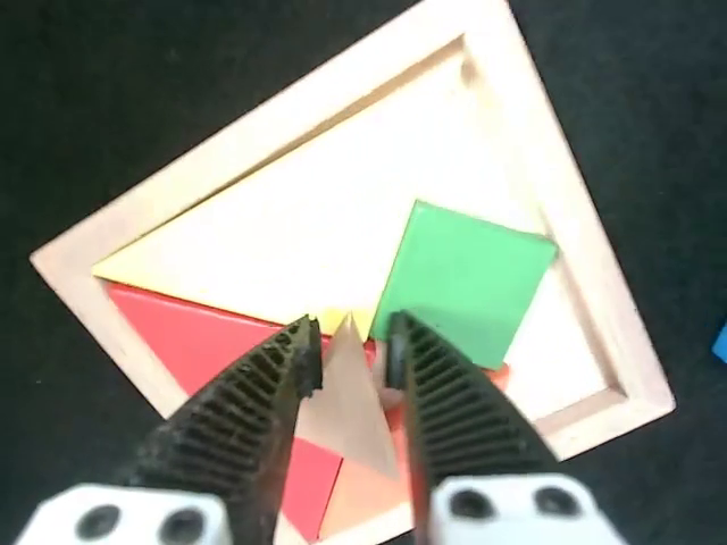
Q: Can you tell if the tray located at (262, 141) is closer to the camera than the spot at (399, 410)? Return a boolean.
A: true
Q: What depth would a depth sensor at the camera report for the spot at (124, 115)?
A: 117 millimetres
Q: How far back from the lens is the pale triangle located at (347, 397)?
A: 128 millimetres
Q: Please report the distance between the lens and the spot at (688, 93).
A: 122 millimetres
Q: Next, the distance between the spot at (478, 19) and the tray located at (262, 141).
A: 55 millimetres
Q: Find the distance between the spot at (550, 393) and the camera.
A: 146 millimetres
